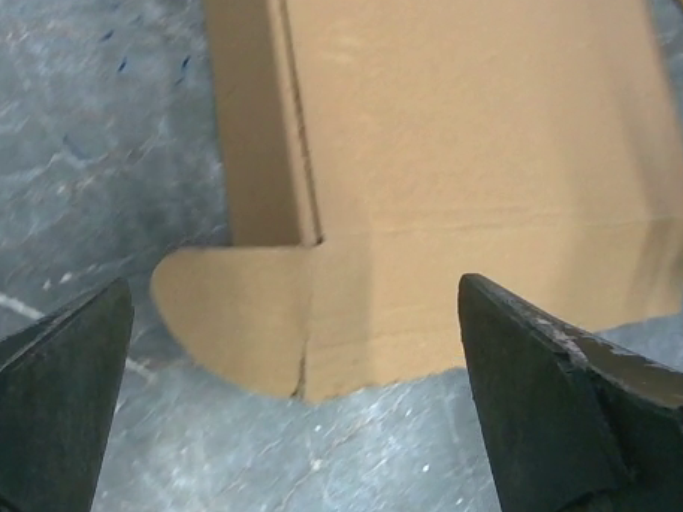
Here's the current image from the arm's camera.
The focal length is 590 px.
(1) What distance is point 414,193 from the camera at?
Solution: 22.2 centimeters.
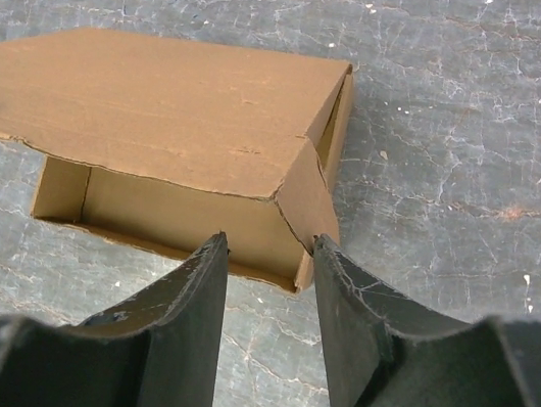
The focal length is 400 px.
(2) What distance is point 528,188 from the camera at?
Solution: 34.4 centimeters.
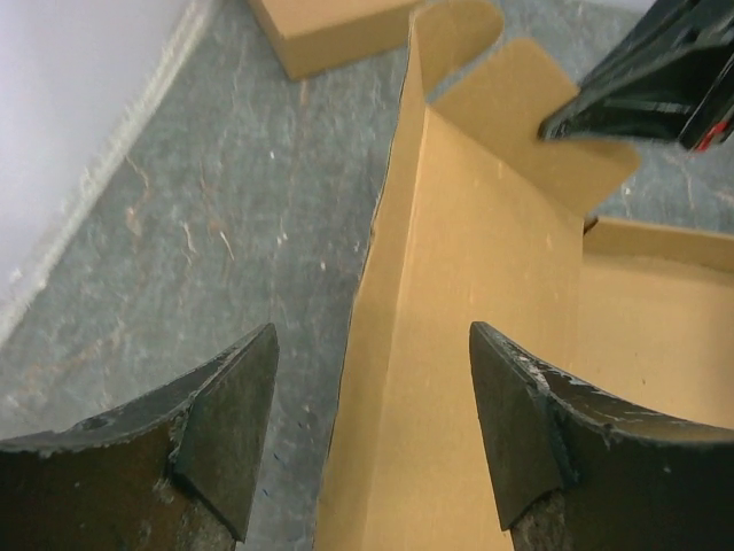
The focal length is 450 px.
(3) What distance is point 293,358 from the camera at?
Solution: 41.0 centimeters.
